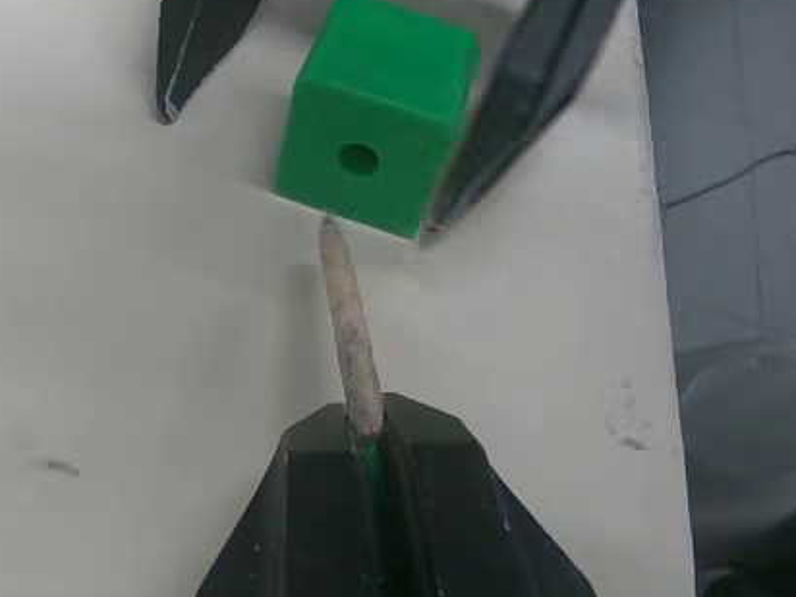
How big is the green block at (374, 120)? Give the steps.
Physical size: about 4.0 cm
Endpoints: (343, 214), (411, 11)
Size in the image = sqrt((411 - 343)^2 + (214 - 11)^2) = 214 px
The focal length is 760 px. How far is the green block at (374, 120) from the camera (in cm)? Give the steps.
Depth = focal length * physical size / size in the image = 760 * 4.0 / 214 = 14.2 cm
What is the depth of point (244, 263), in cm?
14.3
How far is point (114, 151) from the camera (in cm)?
15.2
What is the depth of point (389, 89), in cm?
13.3
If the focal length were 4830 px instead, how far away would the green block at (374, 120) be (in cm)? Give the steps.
Depth = focal length * physical size / size in the image = 4830 * 4.0 / 214 = 90.3 cm
